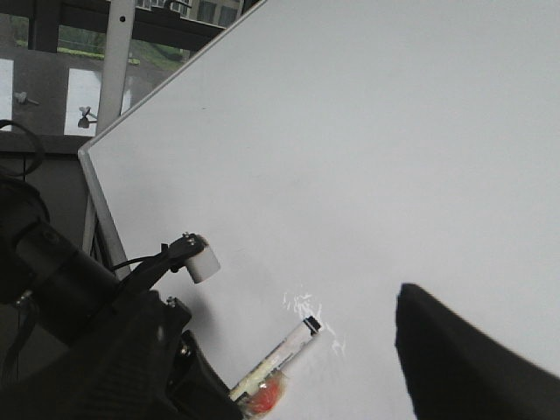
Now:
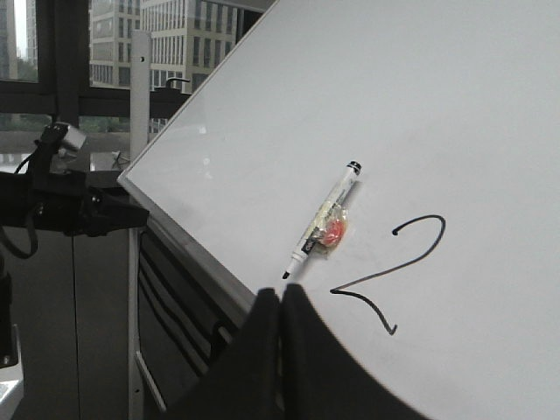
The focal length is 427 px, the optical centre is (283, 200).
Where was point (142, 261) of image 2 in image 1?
[95, 246]
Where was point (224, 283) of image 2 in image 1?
hidden
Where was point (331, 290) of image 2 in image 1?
out of view
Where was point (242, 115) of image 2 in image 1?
[229, 135]
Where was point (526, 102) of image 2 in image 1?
out of view
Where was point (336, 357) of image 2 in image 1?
on the gripper
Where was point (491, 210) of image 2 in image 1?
out of view
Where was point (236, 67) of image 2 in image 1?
[236, 55]
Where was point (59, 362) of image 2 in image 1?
out of view
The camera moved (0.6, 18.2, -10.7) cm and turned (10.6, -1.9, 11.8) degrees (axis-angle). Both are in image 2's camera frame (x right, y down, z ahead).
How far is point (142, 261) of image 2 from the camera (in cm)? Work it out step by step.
Match in image 1: (95, 246)
Lens distortion: small
With the camera's turn undone = (95, 246) rotated by (-10.6, 1.9, -11.8) degrees = (125, 365)
Parallax in y = 365 − 261 = 104 px
Pixels from centre = 365 − 200 = 165 px
Depth = (focal length × move down − pixels from centre × move ahead) ÷ parallax = (427 × 18.2 − 165 × (-10.7)) ÷ 104 = (7771.4 − (-1765.5)) ÷ 104 = 9536.9 ÷ 104 = 91.7 cm
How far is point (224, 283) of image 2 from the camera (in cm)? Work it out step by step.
Match in image 1: hidden, so can't triangulate
Estimated depth ≈ 48.7 cm
